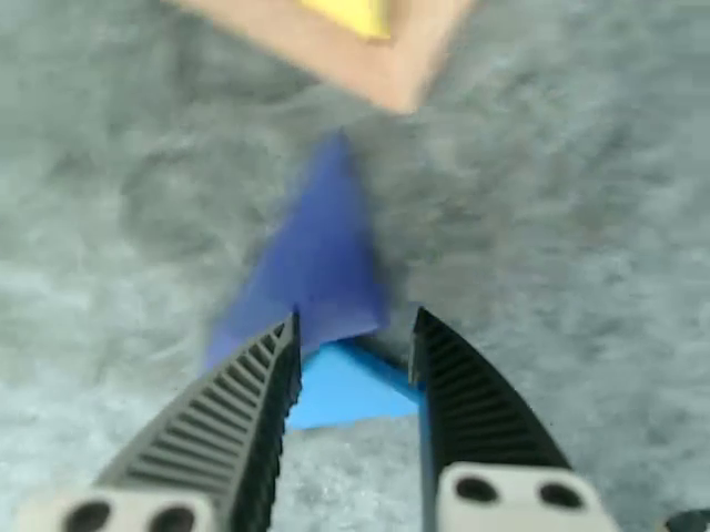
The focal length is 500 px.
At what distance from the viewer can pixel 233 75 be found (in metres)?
0.111

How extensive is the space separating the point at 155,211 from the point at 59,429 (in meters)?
0.081

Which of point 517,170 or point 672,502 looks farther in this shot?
point 672,502

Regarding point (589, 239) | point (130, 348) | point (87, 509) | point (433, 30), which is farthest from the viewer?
point (130, 348)

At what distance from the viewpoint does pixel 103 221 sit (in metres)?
0.126

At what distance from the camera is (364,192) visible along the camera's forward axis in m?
0.118

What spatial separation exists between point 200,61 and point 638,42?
92mm

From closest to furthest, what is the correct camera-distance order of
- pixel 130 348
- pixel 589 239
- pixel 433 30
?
pixel 433 30
pixel 589 239
pixel 130 348

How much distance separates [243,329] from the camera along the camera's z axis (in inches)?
5.15

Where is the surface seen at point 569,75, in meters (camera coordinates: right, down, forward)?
(0.046, -0.041, 0.106)

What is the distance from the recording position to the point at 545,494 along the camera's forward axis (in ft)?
0.246

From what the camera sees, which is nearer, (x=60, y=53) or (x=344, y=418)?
(x=60, y=53)

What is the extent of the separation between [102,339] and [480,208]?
0.353 feet

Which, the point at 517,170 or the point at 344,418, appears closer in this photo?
the point at 517,170

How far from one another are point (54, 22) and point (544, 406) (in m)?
0.152

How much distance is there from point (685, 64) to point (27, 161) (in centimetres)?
15.0

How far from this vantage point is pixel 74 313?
13.7cm

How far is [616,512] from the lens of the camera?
15.0 centimetres

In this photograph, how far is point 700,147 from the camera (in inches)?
4.32

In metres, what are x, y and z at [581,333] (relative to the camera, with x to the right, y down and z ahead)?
(0.058, 0.016, 0.128)

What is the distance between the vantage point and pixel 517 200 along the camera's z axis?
0.383 ft

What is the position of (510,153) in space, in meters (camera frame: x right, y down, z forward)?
(0.036, -0.026, 0.113)

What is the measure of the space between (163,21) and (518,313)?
10.7 centimetres
